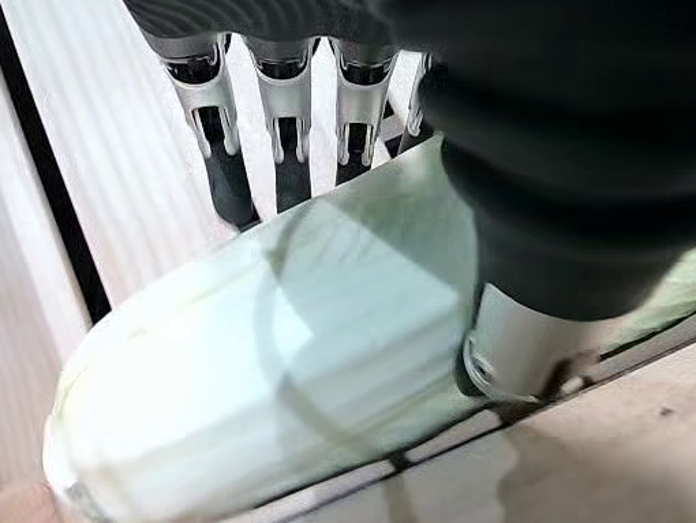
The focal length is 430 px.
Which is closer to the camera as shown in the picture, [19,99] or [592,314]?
[592,314]

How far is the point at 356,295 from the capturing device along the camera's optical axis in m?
0.11

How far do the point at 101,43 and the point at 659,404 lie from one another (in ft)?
0.94

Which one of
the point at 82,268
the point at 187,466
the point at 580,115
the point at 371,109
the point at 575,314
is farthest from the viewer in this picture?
the point at 82,268

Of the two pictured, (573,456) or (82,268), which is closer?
(573,456)

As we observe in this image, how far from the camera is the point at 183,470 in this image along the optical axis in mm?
106

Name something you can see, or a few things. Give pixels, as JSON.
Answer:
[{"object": "napa cabbage", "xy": [277, 377]}]

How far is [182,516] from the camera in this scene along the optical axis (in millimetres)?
110

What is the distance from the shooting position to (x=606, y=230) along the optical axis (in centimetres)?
6.4

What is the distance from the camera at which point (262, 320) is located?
0.356 ft

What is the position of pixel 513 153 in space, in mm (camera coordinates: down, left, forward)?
(-15, -24, 63)

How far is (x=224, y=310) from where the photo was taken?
11.1cm

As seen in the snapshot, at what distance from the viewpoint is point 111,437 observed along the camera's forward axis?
0.11 metres

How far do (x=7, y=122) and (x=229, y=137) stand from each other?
15.0 cm

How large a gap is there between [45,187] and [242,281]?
163 mm

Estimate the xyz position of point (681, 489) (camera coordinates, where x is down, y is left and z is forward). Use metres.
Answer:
(0.043, -0.062, 0.082)

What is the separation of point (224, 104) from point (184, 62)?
30 mm

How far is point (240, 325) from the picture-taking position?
109 millimetres
